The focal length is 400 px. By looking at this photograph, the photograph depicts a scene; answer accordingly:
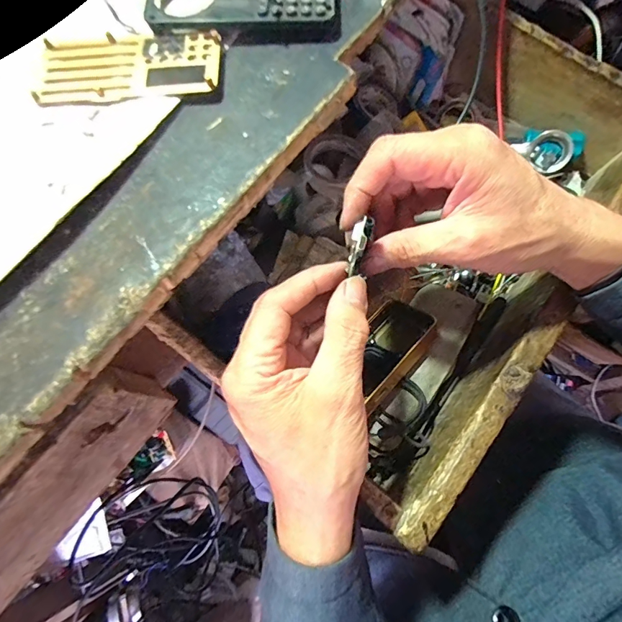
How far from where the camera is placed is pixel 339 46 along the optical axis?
0.23 m

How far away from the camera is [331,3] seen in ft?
0.75

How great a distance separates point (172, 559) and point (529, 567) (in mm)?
730

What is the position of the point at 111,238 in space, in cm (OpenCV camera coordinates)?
(-10.1, -3.7, 20.5)

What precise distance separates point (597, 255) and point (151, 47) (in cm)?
28.2

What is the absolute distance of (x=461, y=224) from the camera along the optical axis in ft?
0.73

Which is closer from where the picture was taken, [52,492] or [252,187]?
[252,187]

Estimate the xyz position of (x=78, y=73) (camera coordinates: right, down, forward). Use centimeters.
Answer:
(-13.3, -13.6, 23.1)

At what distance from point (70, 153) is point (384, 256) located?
183mm

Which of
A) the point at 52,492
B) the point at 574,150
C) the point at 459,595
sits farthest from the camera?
the point at 574,150

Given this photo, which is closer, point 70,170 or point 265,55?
point 70,170

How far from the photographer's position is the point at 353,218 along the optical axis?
23.2 centimetres

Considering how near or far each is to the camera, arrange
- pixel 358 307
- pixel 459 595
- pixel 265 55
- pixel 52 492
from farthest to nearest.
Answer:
pixel 459 595 → pixel 52 492 → pixel 265 55 → pixel 358 307

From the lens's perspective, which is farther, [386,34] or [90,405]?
[386,34]

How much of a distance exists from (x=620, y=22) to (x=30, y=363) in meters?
0.86

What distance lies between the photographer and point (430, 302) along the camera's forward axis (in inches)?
14.06

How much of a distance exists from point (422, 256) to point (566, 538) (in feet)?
0.88

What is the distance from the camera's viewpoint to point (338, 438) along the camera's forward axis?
0.638 ft

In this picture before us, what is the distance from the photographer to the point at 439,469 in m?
0.26

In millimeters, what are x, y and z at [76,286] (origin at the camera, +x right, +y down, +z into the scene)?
(-115, -12, 198)

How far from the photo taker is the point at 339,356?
0.651 feet

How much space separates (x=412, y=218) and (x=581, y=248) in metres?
0.10

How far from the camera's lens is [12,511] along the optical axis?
25.5 cm
